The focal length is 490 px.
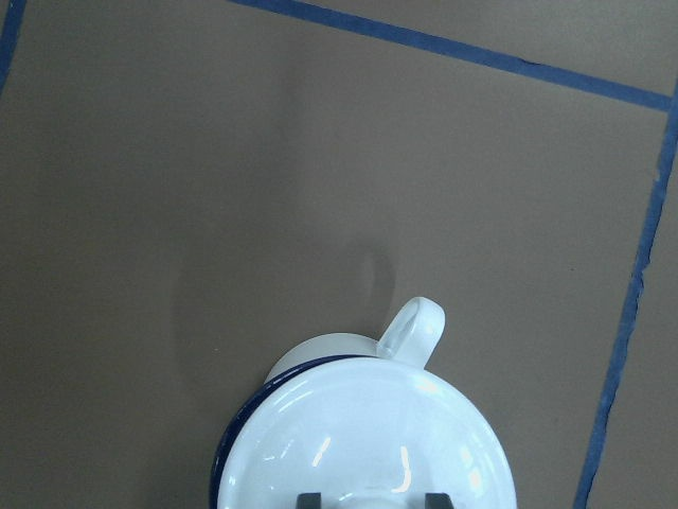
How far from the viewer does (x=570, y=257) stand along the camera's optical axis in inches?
11.83

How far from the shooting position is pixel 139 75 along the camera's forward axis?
0.949 feet

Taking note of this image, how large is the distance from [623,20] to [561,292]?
170mm

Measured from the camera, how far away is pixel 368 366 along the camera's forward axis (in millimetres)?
193

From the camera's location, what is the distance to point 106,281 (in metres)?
0.29

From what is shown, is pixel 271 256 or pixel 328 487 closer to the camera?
pixel 328 487

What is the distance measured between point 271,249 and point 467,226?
0.12m

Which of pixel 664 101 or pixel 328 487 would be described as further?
pixel 664 101

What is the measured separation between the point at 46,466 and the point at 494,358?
0.28 metres

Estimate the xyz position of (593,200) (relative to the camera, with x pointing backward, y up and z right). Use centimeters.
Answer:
(-30.0, 3.4, 15.6)

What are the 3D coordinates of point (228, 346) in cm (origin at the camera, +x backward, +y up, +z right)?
(-29.3, -5.3, -6.6)

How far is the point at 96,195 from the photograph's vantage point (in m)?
0.29

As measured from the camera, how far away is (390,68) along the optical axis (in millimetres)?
294

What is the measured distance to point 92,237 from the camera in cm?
28.9

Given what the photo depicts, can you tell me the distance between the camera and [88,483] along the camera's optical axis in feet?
0.95

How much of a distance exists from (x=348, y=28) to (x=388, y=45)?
2.6 cm

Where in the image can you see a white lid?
(370, 436)
